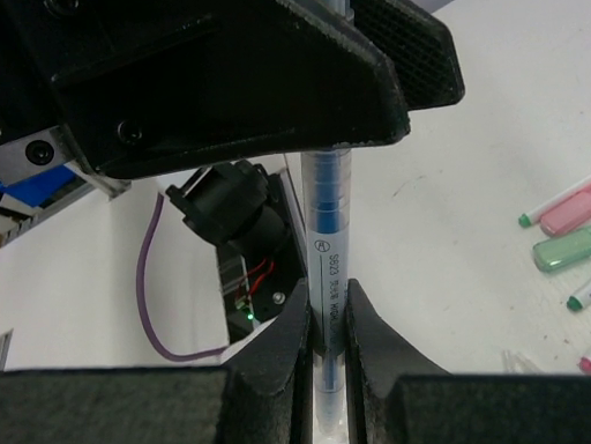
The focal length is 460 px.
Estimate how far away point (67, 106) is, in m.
0.10
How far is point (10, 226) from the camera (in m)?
2.35
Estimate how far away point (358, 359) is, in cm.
8.8
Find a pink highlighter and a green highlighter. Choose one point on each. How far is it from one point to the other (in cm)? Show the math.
Pink highlighter: at (578, 207), depth: about 40.6 cm
Green highlighter: at (555, 253), depth: about 39.5 cm
Gap in the image plane: about 4.9 cm
Depth gap = 40.6 - 39.5 = 1.1 cm
Total distance = sqrt(gap in the image plane^2 + depth gap^2) = sqrt(4.9^2 + 1.1^2) = 5.0 cm
